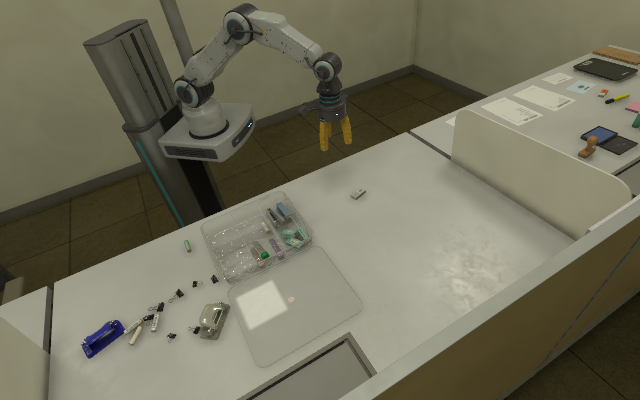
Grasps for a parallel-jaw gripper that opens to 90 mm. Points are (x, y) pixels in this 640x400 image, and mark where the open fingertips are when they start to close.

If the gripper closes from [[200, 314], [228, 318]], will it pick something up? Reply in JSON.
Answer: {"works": true}

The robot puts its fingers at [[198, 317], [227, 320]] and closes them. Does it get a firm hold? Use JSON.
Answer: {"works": true}

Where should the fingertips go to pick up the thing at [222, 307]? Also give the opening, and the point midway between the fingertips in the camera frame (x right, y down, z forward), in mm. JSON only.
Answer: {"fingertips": [[197, 321], [225, 324]], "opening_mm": 81, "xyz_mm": [-286, 325, 917]}

